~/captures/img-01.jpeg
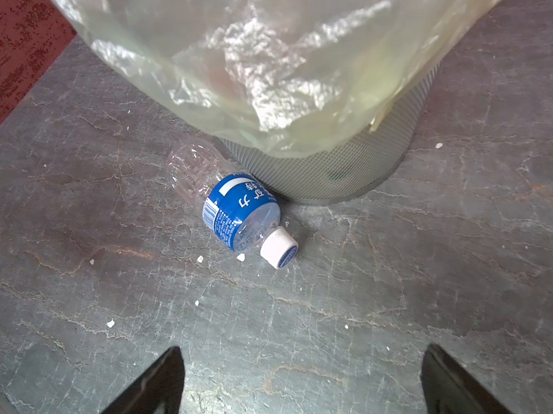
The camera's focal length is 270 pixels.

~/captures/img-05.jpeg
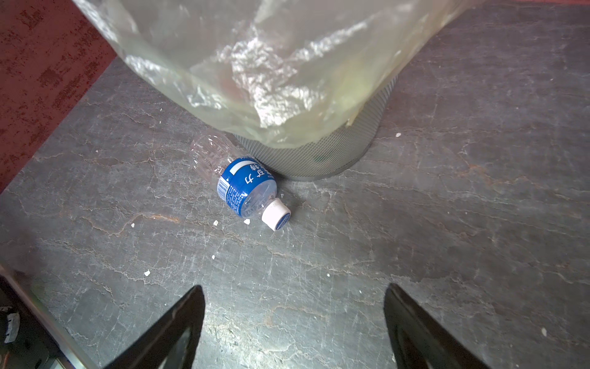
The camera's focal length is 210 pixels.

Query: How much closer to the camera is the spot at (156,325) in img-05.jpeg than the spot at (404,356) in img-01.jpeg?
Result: 157 millimetres.
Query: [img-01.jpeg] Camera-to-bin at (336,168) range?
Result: Approximately 225 millimetres.
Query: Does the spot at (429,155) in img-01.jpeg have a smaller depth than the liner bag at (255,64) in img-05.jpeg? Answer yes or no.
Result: No.
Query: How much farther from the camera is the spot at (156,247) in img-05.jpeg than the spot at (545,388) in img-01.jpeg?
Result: 111 millimetres.
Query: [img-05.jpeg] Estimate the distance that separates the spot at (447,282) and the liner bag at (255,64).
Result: Approximately 274 millimetres.
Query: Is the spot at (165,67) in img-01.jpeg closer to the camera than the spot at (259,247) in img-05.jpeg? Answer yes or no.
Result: Yes.
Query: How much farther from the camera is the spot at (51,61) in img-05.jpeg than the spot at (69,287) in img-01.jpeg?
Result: 112 millimetres.
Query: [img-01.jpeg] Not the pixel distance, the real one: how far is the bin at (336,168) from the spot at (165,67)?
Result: Approximately 159 millimetres.
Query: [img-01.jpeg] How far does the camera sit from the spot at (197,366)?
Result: Approximately 275 millimetres.
